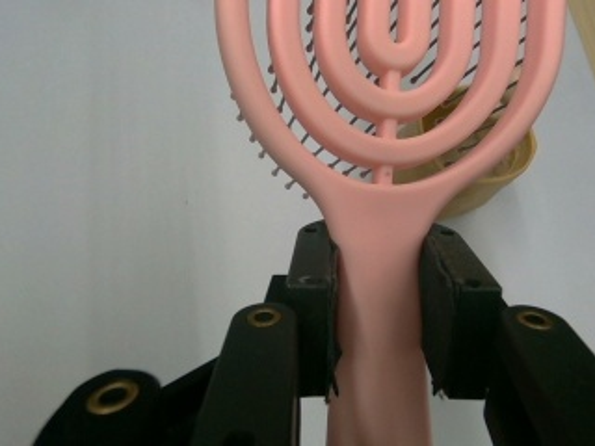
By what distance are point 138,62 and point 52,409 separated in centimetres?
23.1

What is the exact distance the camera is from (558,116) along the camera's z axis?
1.099ft

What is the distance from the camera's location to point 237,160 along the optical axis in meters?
0.289

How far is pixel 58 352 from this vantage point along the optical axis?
0.804 feet

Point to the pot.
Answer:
[488, 177]

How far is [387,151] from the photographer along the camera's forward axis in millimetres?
81

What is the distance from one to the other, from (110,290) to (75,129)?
0.113 metres

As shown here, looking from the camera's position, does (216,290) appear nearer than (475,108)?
No

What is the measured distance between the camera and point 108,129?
0.935 feet

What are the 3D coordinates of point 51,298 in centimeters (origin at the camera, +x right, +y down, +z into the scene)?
(-14.6, 4.5, 25.3)

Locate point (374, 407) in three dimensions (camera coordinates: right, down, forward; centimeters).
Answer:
(1.6, 3.8, 8.1)

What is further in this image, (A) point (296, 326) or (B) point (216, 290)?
(B) point (216, 290)

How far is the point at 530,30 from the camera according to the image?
0.085 m

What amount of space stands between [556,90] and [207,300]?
345mm

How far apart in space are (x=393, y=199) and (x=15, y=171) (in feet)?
0.901

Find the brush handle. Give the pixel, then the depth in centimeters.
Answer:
(378, 279), 8.4 centimeters

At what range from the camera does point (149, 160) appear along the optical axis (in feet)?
0.926

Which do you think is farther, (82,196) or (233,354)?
(82,196)

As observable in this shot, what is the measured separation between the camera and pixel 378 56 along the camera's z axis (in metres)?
0.084
